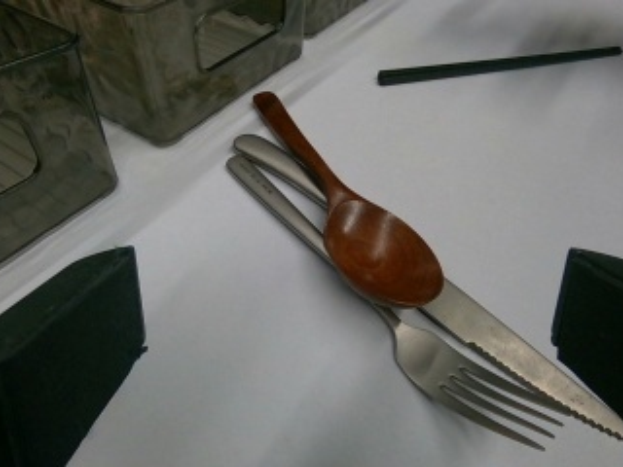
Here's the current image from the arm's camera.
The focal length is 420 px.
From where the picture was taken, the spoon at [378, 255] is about 18 centimeters away.
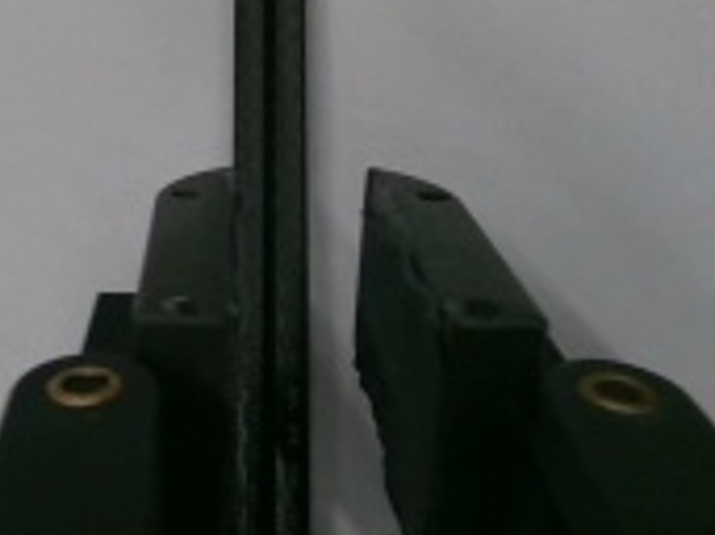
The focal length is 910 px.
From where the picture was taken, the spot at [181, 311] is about 8 centimeters away.
